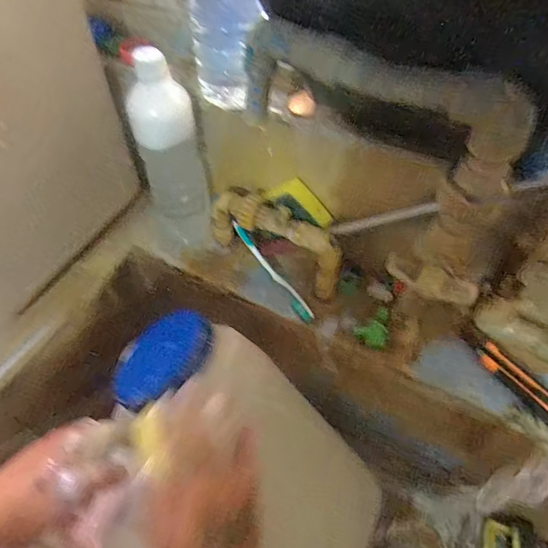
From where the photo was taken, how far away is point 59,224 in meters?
0.565

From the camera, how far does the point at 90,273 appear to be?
588 millimetres

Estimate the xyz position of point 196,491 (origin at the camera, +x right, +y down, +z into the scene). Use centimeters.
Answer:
(-6.3, 17.8, 34.2)

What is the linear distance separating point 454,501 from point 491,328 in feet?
0.998

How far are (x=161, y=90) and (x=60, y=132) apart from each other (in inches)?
5.79

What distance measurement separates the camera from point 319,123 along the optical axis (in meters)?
0.467

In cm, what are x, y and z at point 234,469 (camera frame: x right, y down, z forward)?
(-3.4, 17.2, 36.7)

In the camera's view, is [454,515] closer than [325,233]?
No

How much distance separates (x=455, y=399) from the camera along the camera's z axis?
64.1 centimetres

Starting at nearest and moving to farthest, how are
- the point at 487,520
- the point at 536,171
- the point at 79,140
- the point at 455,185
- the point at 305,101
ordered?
the point at 455,185 → the point at 536,171 → the point at 305,101 → the point at 79,140 → the point at 487,520

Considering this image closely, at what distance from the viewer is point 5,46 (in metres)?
0.412

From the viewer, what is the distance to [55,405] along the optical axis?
1.849ft

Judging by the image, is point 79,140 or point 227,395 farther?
point 79,140

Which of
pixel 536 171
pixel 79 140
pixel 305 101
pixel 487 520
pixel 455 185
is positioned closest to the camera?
pixel 455 185

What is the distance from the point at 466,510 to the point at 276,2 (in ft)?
2.343

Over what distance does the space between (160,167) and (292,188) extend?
214 millimetres

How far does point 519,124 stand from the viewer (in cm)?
27.1

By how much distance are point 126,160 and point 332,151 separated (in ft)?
1.042

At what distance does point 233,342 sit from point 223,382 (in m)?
0.052

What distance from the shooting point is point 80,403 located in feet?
1.925

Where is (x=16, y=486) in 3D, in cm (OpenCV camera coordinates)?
(-19.8, 16.3, 32.1)

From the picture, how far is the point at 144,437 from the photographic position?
36.5 cm
